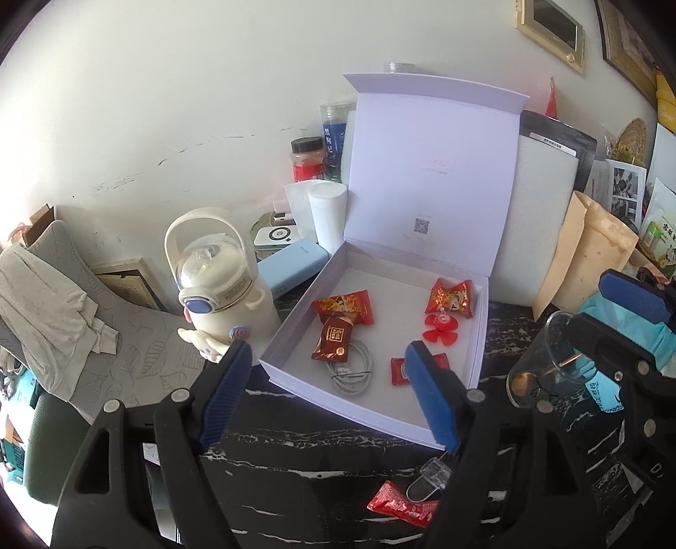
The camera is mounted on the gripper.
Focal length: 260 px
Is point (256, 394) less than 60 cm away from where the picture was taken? Yep
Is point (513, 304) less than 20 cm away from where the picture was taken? Nope
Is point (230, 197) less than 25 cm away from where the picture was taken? Nope
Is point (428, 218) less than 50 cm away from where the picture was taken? Yep
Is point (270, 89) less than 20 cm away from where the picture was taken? Nope
